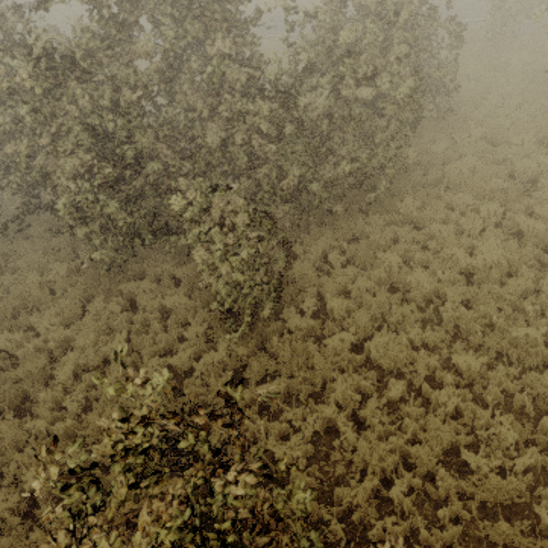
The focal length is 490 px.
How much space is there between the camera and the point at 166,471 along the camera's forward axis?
4607 mm

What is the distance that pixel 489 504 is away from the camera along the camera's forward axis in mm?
6304

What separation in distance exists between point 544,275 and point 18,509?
9.65 metres

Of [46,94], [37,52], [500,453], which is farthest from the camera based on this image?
[46,94]

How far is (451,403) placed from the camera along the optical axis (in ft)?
24.4

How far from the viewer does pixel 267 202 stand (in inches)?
445

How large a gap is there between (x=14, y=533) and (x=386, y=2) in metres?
11.9

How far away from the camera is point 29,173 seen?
40.6 feet

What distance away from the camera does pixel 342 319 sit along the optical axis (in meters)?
9.58

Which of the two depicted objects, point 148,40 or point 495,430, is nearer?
point 495,430

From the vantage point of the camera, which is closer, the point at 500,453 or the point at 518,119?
the point at 500,453

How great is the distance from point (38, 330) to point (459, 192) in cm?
1015

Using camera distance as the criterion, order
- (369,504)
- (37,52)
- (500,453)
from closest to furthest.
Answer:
(500,453) < (369,504) < (37,52)

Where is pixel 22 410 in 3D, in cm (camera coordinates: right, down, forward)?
(-456, 241, 996)

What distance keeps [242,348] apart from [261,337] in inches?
27.7

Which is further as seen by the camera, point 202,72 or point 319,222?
point 319,222

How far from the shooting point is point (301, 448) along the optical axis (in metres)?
7.65

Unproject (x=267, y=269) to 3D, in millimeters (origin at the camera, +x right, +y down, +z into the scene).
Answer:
(-62, -142, 9049)

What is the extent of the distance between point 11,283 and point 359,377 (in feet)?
30.0

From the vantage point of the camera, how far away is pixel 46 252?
12.9 meters

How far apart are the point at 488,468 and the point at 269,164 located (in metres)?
7.20

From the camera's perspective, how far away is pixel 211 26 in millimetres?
9597

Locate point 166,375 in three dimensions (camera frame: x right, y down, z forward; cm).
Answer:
(-95, 89, 476)
